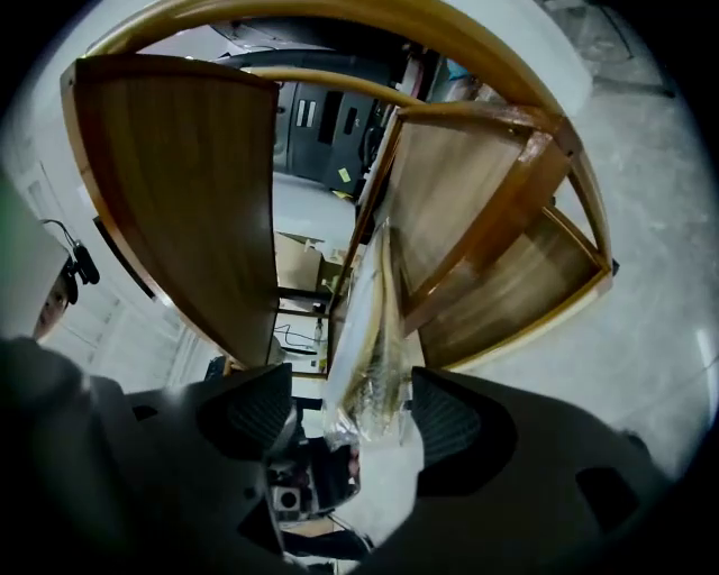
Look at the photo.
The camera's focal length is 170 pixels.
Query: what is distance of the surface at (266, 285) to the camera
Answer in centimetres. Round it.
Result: Looks like 41 centimetres.
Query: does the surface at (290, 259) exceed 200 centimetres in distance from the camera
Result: nope
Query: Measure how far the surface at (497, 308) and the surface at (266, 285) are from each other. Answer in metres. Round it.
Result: ~0.64 metres
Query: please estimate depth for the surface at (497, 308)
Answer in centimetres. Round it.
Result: It's about 40 centimetres away.
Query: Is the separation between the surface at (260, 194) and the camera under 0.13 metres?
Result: nope
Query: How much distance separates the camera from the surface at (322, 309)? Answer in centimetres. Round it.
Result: It's 84 centimetres away.
